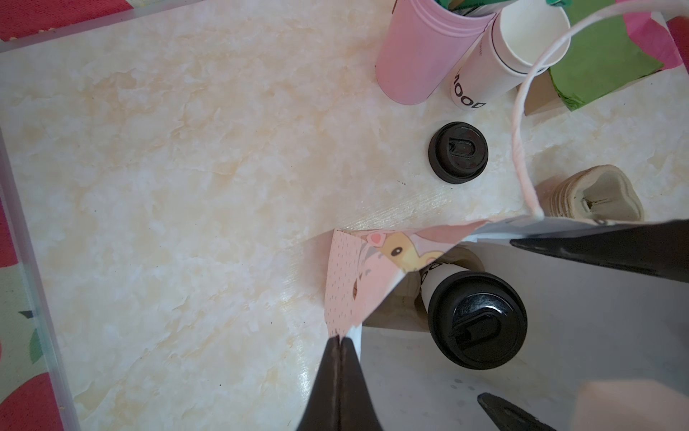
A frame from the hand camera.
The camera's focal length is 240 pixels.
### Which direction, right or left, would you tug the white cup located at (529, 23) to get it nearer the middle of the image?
left

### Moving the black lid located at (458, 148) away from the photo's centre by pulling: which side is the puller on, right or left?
right

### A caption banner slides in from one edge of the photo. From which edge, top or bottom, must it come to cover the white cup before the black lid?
top

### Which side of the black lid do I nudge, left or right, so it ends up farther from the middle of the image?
left

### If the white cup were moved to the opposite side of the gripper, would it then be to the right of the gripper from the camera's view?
no

